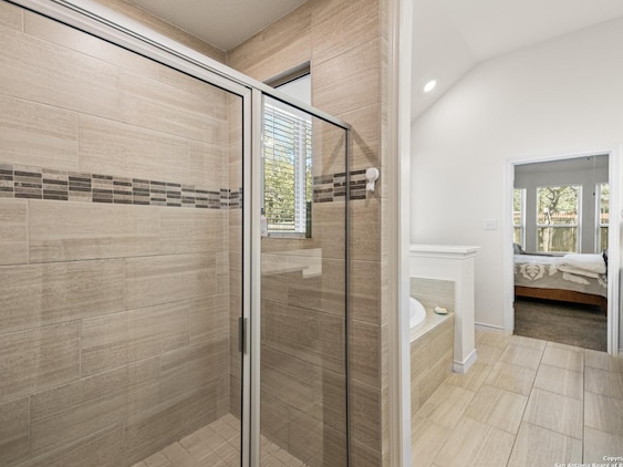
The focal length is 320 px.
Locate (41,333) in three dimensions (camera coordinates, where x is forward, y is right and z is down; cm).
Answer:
(100, -88, 33)

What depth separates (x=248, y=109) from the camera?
3.49ft

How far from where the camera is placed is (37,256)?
978 millimetres

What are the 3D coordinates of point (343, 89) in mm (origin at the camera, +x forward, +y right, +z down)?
(1422, 138, -639)

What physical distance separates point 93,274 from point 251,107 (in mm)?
791

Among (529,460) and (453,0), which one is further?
(453,0)

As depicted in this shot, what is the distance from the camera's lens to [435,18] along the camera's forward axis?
2717mm

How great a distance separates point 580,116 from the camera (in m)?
3.28

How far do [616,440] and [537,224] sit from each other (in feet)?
19.4

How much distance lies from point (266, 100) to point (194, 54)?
280 millimetres

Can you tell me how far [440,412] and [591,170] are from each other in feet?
21.3

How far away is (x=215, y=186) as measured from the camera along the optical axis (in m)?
1.11

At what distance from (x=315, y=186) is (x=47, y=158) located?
3.10 feet

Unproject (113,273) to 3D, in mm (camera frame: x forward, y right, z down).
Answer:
(1096, -703, 143)

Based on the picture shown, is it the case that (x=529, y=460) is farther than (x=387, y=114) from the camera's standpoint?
Yes

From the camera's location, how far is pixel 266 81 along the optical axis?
183 cm

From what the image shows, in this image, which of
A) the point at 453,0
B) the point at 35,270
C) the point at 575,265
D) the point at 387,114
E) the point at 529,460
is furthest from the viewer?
the point at 575,265

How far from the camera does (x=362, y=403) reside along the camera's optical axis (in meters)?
1.38

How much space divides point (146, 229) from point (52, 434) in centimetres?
73

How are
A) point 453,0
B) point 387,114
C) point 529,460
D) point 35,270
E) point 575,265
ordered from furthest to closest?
1. point 575,265
2. point 453,0
3. point 529,460
4. point 387,114
5. point 35,270

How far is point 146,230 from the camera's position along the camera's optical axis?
44.5 inches

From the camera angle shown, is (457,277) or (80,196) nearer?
(80,196)

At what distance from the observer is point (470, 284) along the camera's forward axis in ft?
9.57
